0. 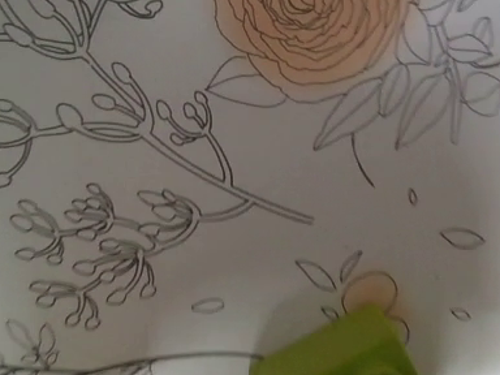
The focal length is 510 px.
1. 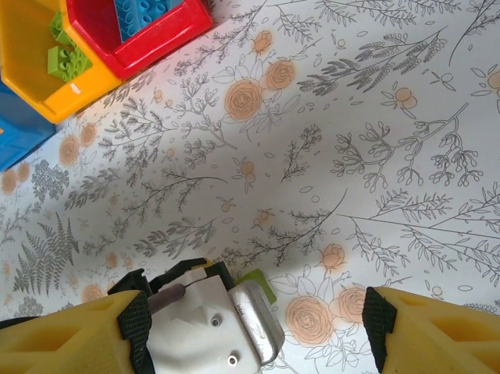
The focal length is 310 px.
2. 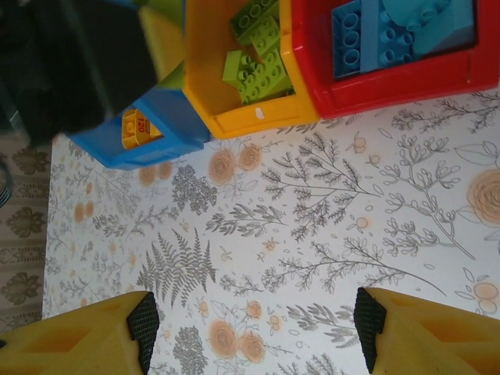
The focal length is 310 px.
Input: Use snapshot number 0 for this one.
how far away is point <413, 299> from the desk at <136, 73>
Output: Around 7.6cm, point to point.
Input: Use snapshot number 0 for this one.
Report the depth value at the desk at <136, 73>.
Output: Depth: 10.6cm.
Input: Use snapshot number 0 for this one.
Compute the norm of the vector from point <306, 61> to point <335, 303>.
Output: I get 5.2cm.
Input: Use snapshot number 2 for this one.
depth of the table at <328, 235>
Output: 27.6cm from the camera.
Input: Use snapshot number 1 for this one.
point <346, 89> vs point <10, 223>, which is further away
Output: Farther: point <10, 223>
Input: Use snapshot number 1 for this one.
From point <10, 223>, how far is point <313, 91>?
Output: approx 47.4cm
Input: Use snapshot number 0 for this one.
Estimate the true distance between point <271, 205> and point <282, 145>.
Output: About 1.3cm, straight-line.
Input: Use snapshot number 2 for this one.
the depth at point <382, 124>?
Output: I'd estimate 25.6cm.
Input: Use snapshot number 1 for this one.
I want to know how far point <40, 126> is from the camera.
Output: It's roughly 38.4cm from the lens.
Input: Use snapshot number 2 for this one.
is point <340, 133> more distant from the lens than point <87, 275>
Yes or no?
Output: no
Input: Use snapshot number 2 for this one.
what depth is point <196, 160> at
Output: It's about 38.8cm away.
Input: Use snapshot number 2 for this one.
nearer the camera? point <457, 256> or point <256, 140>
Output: Point <457, 256> sits closer.
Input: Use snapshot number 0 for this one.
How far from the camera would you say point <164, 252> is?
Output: Depth: 10.9cm.
